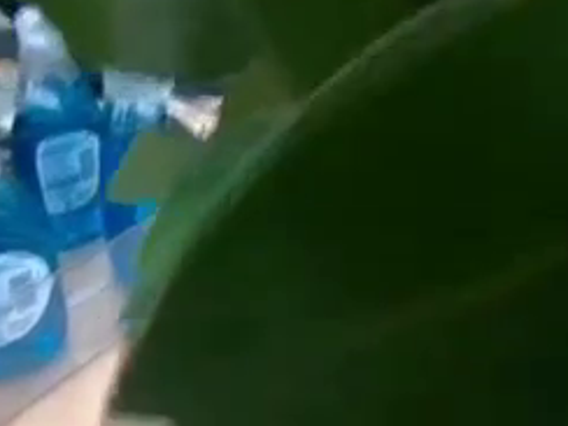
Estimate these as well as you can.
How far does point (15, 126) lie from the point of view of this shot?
about 51.1 centimeters
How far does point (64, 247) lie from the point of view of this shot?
about 55.8 centimeters
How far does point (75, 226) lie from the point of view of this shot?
about 55.7 centimeters
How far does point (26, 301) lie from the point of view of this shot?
about 42.3 centimeters
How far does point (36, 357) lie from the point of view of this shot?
about 44.2 centimeters
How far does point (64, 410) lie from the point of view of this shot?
about 42.7 centimeters
